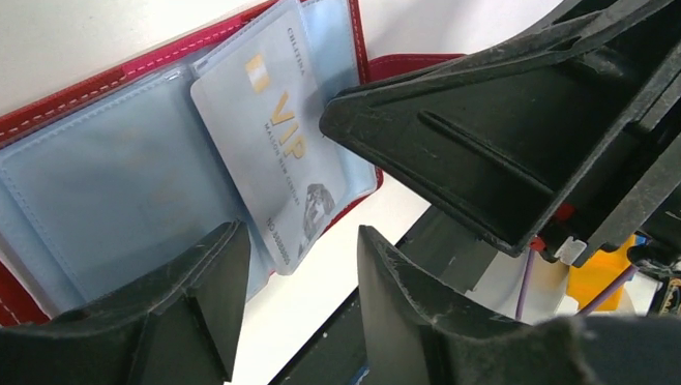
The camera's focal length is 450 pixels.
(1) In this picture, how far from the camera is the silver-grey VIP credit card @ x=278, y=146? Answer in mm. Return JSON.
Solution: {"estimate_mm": 163}
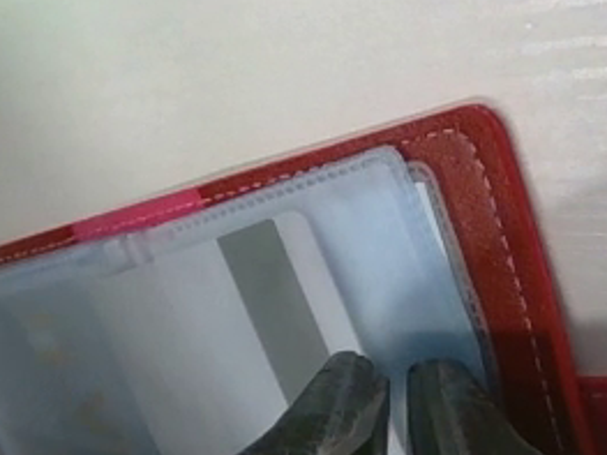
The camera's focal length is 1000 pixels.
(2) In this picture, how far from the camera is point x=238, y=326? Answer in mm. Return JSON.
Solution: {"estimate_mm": 175}
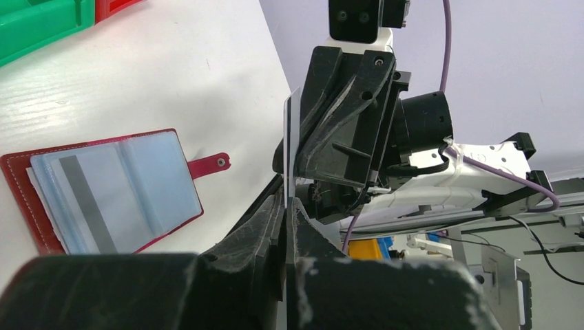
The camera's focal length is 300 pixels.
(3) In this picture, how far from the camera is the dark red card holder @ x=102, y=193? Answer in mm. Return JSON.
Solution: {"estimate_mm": 238}
